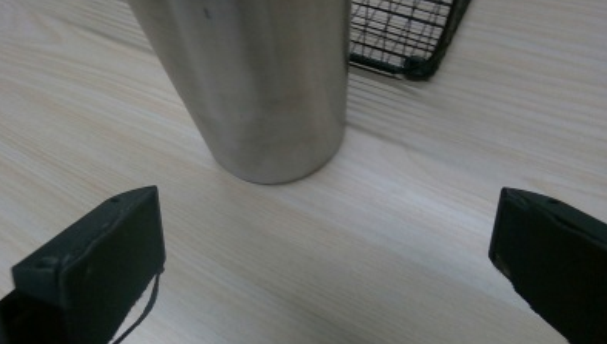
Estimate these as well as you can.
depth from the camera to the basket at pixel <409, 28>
248 mm
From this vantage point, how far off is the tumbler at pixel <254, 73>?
128 mm
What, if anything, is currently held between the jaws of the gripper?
Nothing; the jaws are empty.
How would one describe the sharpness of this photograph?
Somewhat soft and grainy.
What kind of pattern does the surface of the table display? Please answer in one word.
Woodgrain
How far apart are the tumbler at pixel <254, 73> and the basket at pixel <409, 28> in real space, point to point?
168 mm
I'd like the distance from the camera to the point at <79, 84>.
251 mm
